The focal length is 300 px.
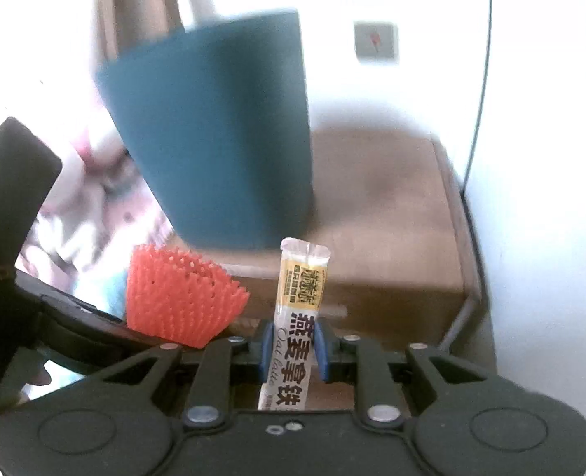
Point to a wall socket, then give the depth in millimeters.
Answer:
(376, 41), 463 millimeters

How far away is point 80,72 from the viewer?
0.47 meters

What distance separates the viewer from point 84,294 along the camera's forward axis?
378mm

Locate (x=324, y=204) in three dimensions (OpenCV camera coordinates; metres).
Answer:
(0.047, -0.051, 0.462)

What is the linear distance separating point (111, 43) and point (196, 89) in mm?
458

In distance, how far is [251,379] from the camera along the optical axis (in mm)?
86

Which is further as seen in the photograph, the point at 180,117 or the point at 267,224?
the point at 267,224

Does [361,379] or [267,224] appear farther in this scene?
[267,224]

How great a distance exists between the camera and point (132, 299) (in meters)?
0.15

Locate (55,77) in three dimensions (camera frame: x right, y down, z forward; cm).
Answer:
(-55.2, -38.8, 48.1)

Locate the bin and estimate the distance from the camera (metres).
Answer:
[219, 138], 0.270 metres

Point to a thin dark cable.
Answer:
(484, 80)

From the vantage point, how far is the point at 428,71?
0.47 m

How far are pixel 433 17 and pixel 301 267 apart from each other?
21.48 inches

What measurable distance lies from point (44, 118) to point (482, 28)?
3.190ft

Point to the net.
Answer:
(178, 299)

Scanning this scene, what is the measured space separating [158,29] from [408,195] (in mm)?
537

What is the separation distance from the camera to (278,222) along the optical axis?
0.37 meters

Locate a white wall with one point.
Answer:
(549, 179)

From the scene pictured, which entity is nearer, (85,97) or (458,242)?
(458,242)

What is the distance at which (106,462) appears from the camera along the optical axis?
0.03m

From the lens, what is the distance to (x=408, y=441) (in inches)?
1.79
